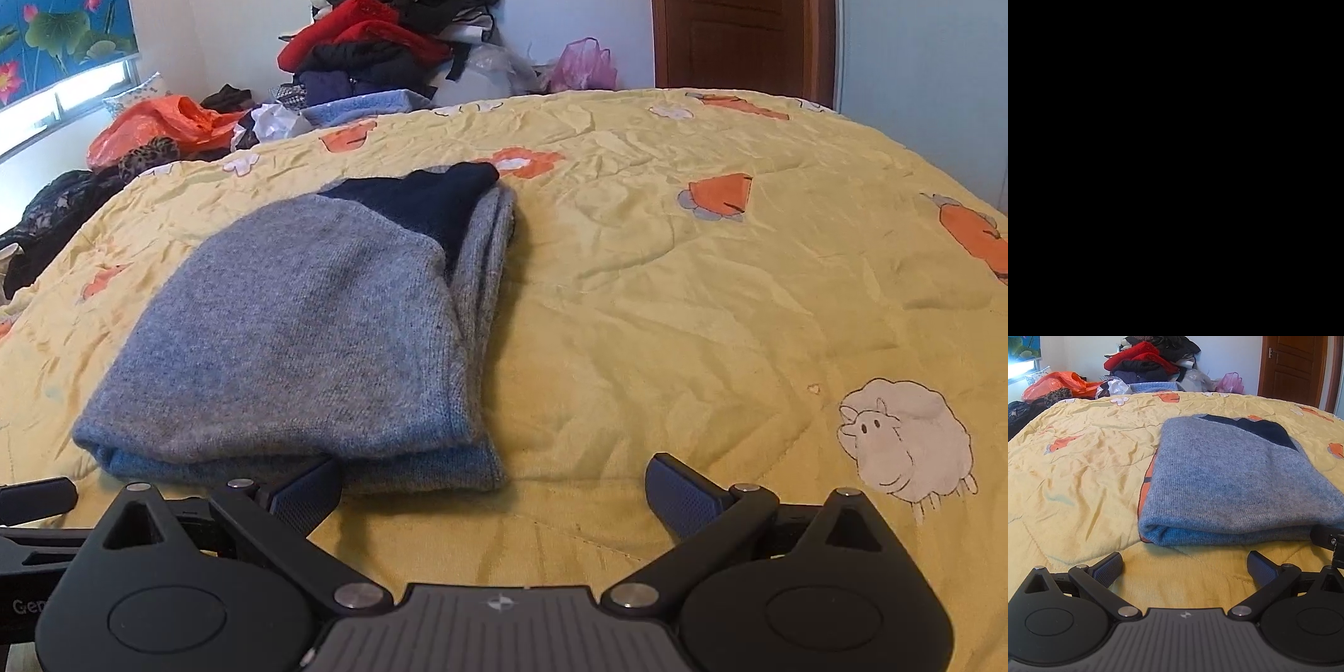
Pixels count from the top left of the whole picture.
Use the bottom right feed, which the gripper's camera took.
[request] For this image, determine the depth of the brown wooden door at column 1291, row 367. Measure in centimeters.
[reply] It's about 159.0 cm away.
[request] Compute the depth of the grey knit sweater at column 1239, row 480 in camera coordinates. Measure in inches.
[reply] I'd estimate 6.8 in.
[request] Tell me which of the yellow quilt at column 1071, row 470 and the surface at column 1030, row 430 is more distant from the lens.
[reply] The farther one is the surface at column 1030, row 430.
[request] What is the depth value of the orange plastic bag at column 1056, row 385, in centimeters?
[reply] It's 70.7 cm away.
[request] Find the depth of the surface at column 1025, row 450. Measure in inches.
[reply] Somewhere near 12.9 in.
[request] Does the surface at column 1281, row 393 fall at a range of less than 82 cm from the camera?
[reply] no
